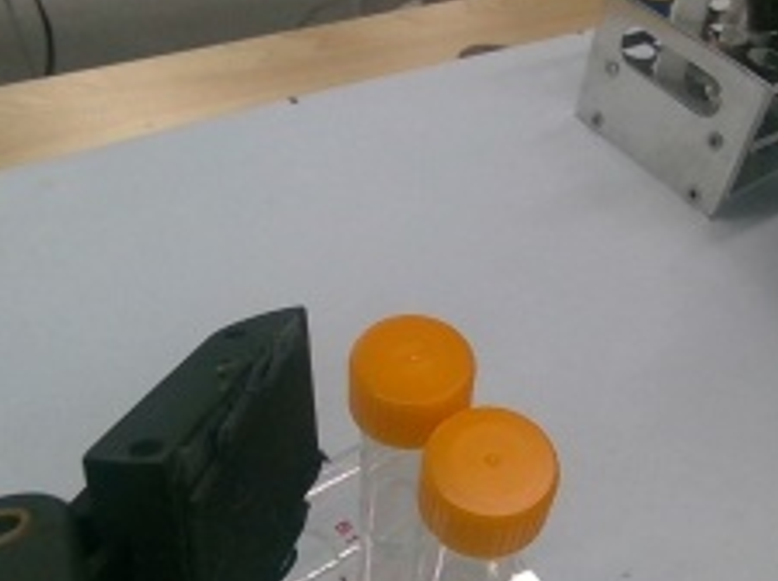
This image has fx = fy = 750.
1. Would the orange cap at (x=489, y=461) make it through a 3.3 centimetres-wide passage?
Yes
